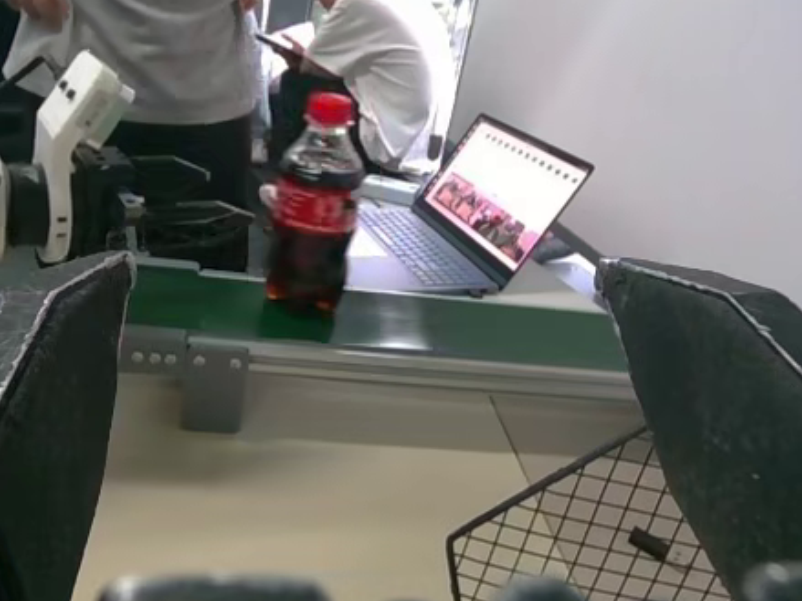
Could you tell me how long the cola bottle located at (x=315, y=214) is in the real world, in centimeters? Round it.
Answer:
16 cm
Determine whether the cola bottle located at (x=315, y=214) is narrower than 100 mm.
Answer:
Yes
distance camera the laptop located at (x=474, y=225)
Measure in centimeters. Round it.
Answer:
125 cm
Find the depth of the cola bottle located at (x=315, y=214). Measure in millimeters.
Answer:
506 mm
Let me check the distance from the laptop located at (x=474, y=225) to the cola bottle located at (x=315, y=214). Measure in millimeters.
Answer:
798 mm
